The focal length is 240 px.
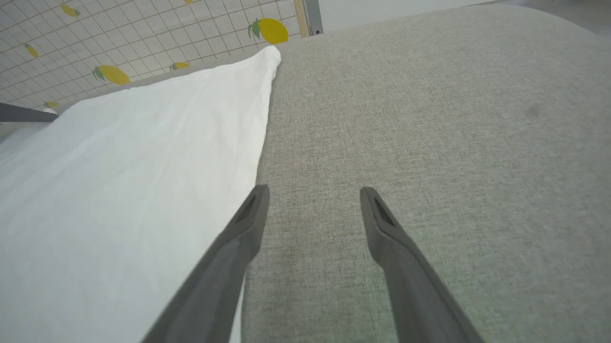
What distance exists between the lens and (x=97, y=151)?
207 millimetres

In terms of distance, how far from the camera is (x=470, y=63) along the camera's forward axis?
19.1cm

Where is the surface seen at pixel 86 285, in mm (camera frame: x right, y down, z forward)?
(-124, 64, 128)

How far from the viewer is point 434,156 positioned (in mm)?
139

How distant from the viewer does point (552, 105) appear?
14.9cm

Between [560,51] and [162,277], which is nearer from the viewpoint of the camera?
[162,277]

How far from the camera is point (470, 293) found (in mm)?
95

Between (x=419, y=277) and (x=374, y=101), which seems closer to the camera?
(x=419, y=277)

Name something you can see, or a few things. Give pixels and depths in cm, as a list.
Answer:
- lemon-patterned tiled wall (119,38): 72.8 cm
- garment (129,181): 17.2 cm

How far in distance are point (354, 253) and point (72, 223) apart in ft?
0.626

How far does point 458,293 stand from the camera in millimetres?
96

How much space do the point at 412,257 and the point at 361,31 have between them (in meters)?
0.273

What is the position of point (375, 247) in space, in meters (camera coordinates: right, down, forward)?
(0.025, 0.027, 0.083)

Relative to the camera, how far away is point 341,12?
85.8 centimetres

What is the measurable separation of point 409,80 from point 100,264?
0.246 metres

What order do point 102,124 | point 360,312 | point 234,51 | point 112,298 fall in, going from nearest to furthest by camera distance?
point 360,312 → point 112,298 → point 102,124 → point 234,51

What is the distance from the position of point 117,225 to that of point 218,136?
8.9 centimetres

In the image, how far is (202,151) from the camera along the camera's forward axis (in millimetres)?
176
